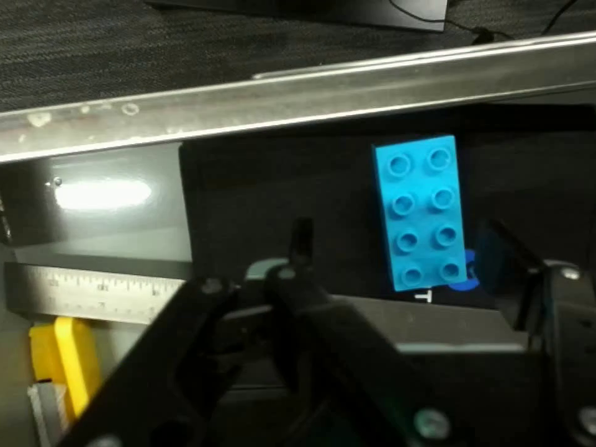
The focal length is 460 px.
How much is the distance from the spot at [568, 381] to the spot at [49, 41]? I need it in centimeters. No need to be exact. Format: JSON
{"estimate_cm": 133}

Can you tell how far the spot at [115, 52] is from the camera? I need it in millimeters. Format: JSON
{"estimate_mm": 1131}

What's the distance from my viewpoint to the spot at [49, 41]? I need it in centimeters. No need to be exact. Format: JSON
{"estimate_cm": 113}

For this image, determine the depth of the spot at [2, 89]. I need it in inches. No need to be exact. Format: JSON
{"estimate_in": 45}

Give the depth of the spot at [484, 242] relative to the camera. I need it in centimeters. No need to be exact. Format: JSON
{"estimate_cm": 16}

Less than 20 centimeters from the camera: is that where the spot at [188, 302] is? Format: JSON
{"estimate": true}

